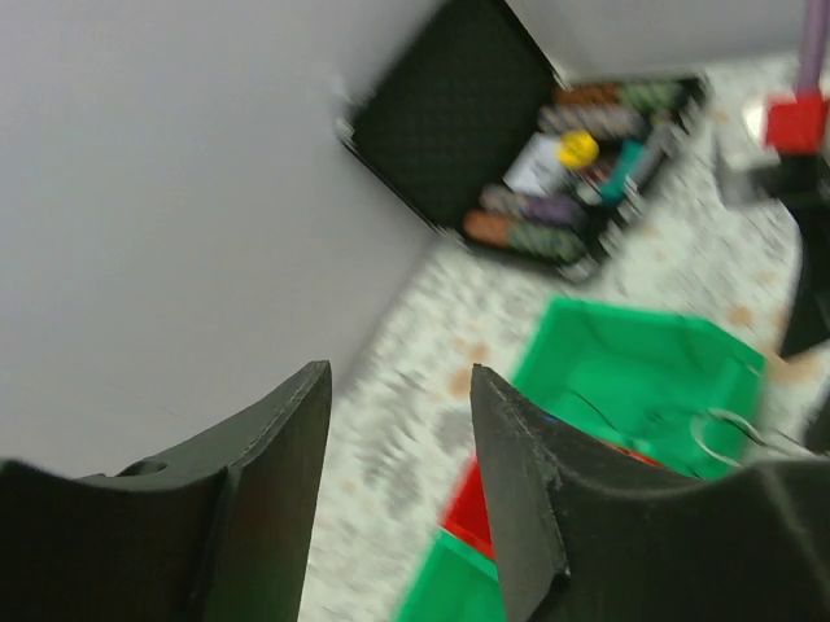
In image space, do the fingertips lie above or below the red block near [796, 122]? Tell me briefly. In the photo, the fingertips are below the red block near [796, 122].
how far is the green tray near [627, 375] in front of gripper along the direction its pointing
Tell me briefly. The gripper's remaining advance to be level with the green tray near [627, 375] is 7.5 inches.
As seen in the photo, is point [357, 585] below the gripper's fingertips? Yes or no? Yes.
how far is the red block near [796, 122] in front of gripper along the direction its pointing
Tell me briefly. The gripper's remaining advance to be level with the red block near [796, 122] is 3.9 inches.
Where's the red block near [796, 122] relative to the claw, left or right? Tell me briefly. With respect to the fingers, the red block near [796, 122] is located on the right.
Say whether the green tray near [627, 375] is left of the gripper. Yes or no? no
